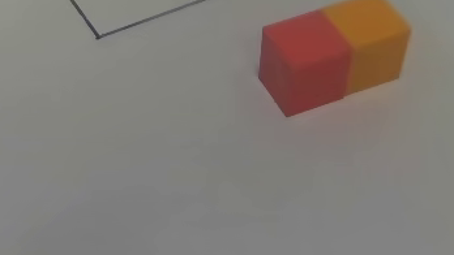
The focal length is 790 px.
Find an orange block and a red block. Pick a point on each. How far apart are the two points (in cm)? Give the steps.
Orange block: at (376, 33), depth ≈ 45.4 cm
Red block: at (307, 56), depth ≈ 45.1 cm
Gap in the image plane ≈ 4.2 cm
Depth gap = 45.4 - 45.1 = 0.3 cm
Distance = √(gap in the image plane² + depth gap²) = √(4.2² + 0.3²) = 4.2 cm
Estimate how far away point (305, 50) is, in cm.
45.4
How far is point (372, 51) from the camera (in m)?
0.455
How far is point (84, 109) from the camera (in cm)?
48.4
